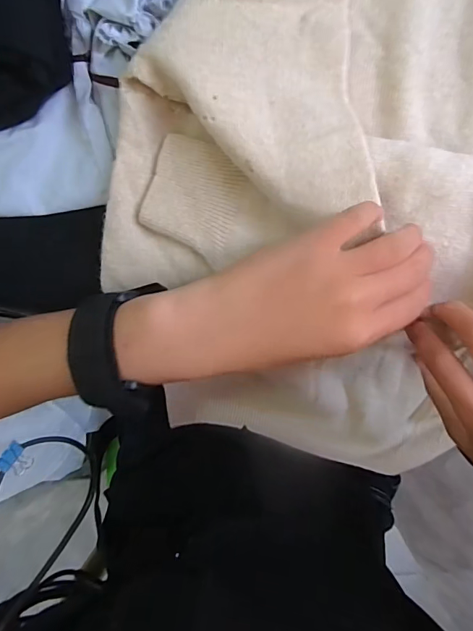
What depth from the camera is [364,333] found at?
0.611 feet

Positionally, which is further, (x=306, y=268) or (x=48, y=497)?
(x=48, y=497)

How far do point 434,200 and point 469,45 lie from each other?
0.106 metres

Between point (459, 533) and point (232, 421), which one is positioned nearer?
point (232, 421)

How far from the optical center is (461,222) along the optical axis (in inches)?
9.55

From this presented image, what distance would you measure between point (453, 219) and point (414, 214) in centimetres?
2.4

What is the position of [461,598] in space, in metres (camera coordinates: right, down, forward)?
(0.567, 0.709, 1.088)

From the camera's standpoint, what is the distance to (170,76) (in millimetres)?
222

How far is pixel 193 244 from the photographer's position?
0.850 ft

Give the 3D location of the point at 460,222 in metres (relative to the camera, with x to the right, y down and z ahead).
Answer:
(0.136, -0.057, 0.243)

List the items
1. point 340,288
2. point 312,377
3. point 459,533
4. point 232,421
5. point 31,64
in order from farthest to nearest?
point 459,533, point 232,421, point 312,377, point 31,64, point 340,288

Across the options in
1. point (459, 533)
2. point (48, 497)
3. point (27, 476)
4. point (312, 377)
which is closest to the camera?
point (312, 377)

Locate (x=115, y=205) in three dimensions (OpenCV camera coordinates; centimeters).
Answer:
(-7.7, -7.0, 25.4)

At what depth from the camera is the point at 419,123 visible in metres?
0.249

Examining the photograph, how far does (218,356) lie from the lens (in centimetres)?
19.2

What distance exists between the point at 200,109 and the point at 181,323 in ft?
0.413

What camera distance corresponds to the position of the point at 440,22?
0.244 meters

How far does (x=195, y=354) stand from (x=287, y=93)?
16.4 centimetres

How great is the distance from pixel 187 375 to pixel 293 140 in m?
0.147

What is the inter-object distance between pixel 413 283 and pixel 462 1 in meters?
0.197

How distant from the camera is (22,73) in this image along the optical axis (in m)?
0.221

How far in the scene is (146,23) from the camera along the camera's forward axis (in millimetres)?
233

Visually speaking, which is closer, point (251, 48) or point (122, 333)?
point (122, 333)
